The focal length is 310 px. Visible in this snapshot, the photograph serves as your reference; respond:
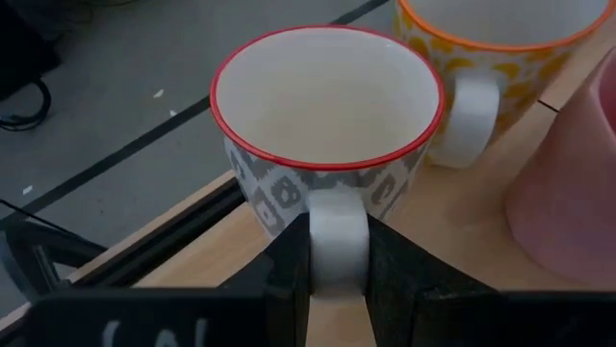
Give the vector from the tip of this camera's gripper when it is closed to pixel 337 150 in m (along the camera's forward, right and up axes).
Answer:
(0.025, 0.002, 0.030)

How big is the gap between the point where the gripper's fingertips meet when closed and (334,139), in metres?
0.044

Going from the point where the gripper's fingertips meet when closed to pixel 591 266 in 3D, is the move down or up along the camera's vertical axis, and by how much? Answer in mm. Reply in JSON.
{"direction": "down", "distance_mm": 23}

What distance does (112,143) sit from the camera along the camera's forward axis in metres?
1.447

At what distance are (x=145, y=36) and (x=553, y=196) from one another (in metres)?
2.135

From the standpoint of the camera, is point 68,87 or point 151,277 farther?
point 68,87

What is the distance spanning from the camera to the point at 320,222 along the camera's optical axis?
8.8cm

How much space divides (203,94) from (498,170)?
151.3 cm

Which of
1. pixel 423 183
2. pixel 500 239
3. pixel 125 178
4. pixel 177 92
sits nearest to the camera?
pixel 500 239

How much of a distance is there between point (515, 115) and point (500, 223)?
7.2 cm

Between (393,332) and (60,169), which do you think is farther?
(60,169)

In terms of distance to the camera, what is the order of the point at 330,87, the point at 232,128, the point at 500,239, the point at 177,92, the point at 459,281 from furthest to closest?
the point at 177,92 → the point at 500,239 → the point at 330,87 → the point at 232,128 → the point at 459,281

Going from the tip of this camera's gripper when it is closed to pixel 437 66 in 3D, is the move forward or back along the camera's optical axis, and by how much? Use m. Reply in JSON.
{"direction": "forward", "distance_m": 0.020}

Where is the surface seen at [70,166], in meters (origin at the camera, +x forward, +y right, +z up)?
(1.414, -1.099, 0.048)

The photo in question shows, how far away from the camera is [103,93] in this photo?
5.284 ft

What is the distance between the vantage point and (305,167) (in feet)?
0.297

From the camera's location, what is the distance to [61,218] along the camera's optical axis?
4.227ft

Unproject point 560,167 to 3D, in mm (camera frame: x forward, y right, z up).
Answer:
(124, 101, 4)

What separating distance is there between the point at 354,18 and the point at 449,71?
1.710 m

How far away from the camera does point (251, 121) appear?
123 millimetres

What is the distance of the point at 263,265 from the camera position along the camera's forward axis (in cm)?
6.9

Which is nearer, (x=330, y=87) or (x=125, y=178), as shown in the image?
(x=330, y=87)

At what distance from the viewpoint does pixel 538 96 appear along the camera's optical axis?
0.140 metres

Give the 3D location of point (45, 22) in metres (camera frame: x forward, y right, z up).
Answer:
(1.967, -1.685, 0.981)

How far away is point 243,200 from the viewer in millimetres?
235

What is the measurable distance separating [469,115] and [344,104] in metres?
0.049

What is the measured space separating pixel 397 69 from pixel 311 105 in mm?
38
